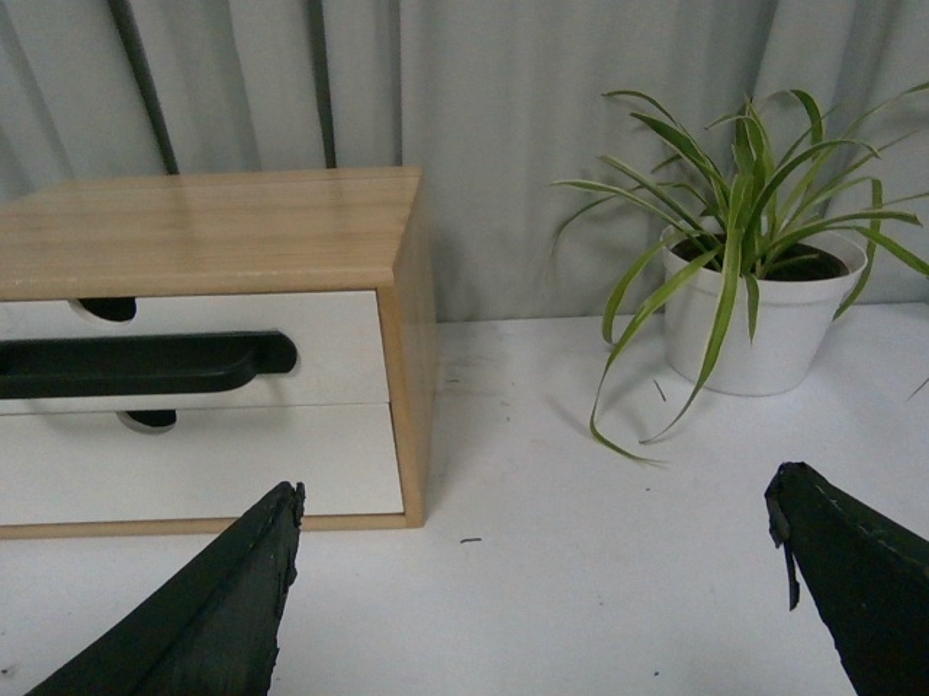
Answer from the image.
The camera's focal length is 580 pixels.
Query: Starting at the gripper's fingertips, how far do you go along each camera axis (x right, y down, z forward) to get to the handle? Answer in meters as x, y, z.
Result: (-0.170, -0.018, 0.242)
